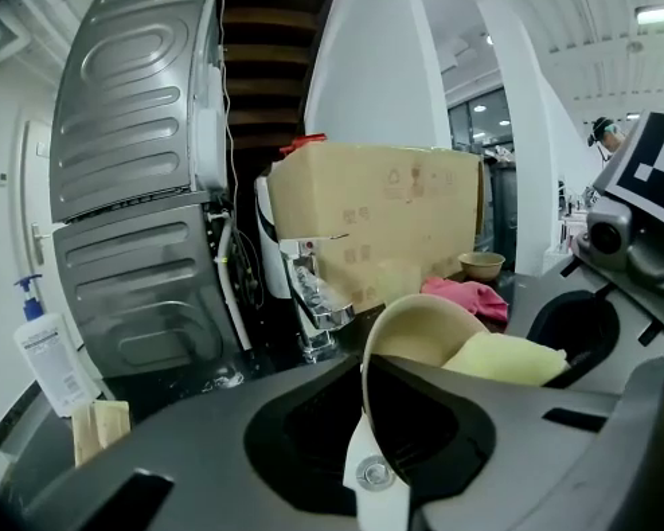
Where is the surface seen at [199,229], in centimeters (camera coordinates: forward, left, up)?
(48.1, 33.9, 8.6)

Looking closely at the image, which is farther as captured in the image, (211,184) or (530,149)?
(530,149)

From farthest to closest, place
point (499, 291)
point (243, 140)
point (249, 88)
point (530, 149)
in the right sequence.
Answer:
point (243, 140), point (249, 88), point (530, 149), point (499, 291)

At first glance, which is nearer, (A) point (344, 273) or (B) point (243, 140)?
(A) point (344, 273)

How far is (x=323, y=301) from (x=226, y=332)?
49.1 centimetres

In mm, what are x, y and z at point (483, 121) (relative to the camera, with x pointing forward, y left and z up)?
(2850, -3015, 2969)

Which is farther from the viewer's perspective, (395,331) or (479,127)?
(479,127)

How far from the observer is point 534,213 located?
2.873 ft

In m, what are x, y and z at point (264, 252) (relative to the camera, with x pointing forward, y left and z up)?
(1.275, 0.429, 0.081)

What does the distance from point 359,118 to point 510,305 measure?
4.051ft

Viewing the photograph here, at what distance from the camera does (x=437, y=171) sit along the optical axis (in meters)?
0.403

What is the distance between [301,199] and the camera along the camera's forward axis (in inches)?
14.43

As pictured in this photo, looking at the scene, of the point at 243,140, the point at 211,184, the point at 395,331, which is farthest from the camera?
the point at 243,140

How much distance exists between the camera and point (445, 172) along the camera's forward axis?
1.361ft

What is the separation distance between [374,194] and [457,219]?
0.959ft

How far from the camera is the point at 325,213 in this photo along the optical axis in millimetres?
337

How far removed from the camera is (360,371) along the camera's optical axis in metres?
0.102

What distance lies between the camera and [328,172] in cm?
31.8

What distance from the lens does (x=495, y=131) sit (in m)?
2.696

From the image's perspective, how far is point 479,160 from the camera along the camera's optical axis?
0.458 metres

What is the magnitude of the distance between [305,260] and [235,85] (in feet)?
5.902

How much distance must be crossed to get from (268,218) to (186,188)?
0.759 m

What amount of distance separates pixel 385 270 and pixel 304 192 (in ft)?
0.648
